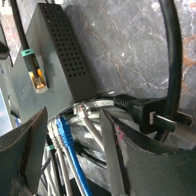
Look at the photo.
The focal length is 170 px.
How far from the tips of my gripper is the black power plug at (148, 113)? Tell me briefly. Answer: The gap is 6.3 centimetres.
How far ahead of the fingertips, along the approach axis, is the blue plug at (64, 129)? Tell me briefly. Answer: Roughly 0.7 centimetres.
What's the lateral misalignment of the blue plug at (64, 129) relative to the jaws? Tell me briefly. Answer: Looks like 1.1 centimetres left.
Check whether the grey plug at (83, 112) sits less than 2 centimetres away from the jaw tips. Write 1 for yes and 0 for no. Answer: 1
